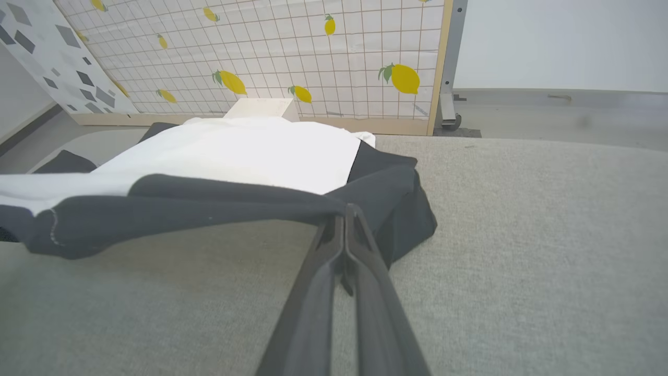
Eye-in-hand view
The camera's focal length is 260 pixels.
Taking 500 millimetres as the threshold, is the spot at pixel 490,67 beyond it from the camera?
yes
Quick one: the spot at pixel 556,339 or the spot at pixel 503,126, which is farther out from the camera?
the spot at pixel 503,126
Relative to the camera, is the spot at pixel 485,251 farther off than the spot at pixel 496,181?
no
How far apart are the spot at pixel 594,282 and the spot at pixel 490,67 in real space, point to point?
~824 millimetres
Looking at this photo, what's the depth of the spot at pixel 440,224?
~237 millimetres
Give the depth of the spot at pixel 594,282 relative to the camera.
~189 millimetres
